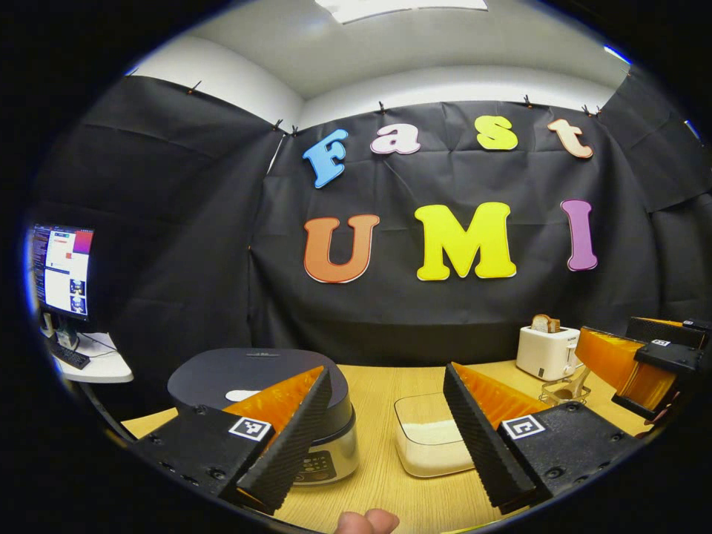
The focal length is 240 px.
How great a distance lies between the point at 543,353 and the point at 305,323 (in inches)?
31.29

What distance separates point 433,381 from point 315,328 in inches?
18.29

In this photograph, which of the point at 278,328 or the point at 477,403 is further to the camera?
the point at 278,328

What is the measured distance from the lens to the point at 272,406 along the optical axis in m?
0.093

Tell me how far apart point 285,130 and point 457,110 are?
3.036 ft

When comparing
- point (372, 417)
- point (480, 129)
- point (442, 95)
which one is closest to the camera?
point (372, 417)

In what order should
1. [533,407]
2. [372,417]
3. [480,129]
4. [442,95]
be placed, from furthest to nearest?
1. [442,95]
2. [480,129]
3. [372,417]
4. [533,407]

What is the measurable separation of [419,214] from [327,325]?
54.7cm

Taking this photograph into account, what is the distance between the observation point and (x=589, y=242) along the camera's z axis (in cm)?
47.8

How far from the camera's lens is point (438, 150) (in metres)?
0.760

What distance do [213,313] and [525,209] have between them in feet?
4.067

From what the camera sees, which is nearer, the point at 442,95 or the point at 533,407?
the point at 533,407

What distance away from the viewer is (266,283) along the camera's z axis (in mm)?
945

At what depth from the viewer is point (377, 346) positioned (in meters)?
0.756

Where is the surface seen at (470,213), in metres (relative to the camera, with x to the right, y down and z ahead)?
(0.367, -0.202, 0.682)

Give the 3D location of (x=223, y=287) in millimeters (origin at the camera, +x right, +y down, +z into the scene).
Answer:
(-564, 94, 881)

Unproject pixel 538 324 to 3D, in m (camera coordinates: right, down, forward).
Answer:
(0.515, 0.191, 0.508)

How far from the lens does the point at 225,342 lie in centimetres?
84.9

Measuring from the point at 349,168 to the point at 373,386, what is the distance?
0.912 m

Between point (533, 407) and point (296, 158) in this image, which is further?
point (296, 158)

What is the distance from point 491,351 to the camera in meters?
0.639

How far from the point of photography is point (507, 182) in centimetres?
63.5

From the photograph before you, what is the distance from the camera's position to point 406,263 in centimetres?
76.0
